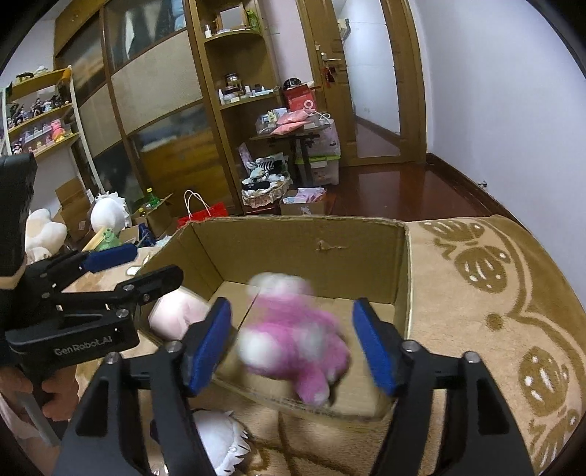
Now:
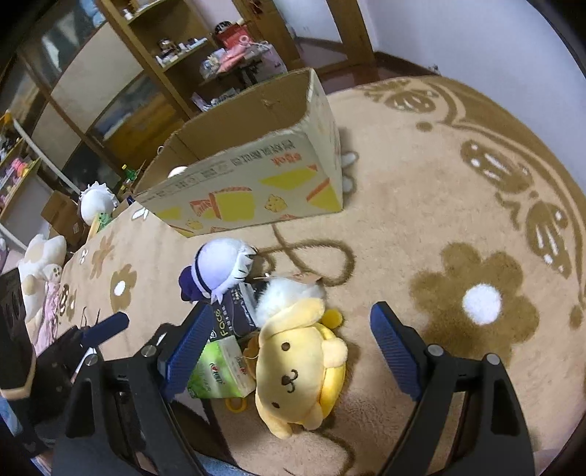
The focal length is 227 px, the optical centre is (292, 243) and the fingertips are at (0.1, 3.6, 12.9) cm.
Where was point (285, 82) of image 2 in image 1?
[360, 228]
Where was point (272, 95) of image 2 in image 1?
[334, 237]
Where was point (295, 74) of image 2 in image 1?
[378, 222]
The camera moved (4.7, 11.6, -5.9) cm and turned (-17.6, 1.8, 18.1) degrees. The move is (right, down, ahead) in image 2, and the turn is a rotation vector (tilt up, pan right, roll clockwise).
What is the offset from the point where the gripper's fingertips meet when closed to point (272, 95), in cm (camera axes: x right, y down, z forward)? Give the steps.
Same point in image 1: (334, 237)
Lens distortion: too large to triangulate
Depth by eye ≈ 24.6 cm
Right of the camera ≈ -2.6 cm
Down from the camera ≈ -19.1 cm
Offset = (right, down, depth) - fingertips = (-2.6, -19.1, 24.6) - (0.1, 3.6, 12.9) = (-2.7, -22.7, 11.7) cm
Between the fingers? no
